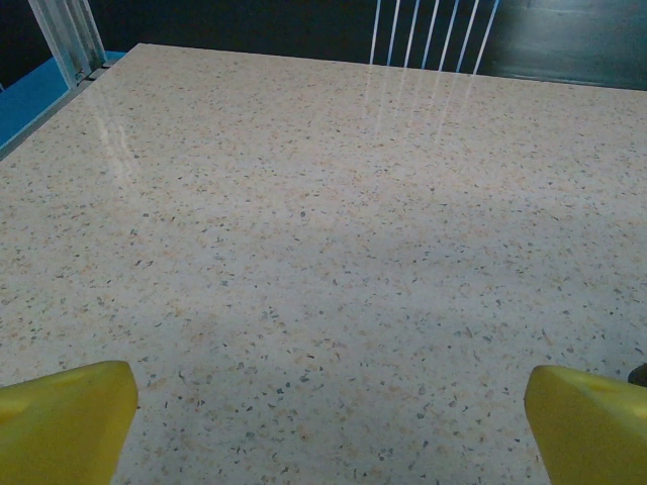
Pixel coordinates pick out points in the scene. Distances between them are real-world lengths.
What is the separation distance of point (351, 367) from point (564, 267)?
5.79 inches

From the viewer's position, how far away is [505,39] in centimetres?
38.8

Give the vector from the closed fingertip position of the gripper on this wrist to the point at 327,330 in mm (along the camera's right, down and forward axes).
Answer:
(1, 10, 104)

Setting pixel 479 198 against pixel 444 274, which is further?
pixel 479 198

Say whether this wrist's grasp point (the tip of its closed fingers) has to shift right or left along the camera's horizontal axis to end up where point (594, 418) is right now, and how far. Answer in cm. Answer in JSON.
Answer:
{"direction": "right", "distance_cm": 4.8}

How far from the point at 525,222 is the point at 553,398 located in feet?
0.660

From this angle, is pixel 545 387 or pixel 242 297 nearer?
pixel 545 387

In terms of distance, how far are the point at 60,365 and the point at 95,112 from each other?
0.235 meters

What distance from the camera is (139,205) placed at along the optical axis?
0.253 metres

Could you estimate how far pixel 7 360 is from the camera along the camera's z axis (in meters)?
0.178

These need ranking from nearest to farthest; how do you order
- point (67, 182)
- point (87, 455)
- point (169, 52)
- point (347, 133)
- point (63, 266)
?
1. point (87, 455)
2. point (63, 266)
3. point (67, 182)
4. point (347, 133)
5. point (169, 52)

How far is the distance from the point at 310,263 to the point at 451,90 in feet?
0.863

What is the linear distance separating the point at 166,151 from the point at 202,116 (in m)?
0.054

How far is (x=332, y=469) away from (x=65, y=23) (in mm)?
469

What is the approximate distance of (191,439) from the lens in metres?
0.160

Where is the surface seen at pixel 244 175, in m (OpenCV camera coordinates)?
(-0.056, -0.047, 0.279)

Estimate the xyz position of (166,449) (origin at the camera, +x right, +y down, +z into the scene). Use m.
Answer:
(-0.063, 0.083, 0.156)

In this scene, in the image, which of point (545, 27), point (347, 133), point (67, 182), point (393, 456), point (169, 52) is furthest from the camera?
point (169, 52)

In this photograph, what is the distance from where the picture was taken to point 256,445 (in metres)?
0.159

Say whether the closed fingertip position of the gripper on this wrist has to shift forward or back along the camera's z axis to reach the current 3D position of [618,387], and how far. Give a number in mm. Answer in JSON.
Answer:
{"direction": "back", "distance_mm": 17}

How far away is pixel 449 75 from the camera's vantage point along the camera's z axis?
1.340 feet

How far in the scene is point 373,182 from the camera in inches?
11.05

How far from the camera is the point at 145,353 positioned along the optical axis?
184mm

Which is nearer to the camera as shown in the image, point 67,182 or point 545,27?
point 67,182

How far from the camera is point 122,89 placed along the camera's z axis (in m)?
0.358

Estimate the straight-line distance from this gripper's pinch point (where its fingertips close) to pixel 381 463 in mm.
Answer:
87

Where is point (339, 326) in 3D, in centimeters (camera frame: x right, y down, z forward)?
(0.8, 4.3, 19.9)
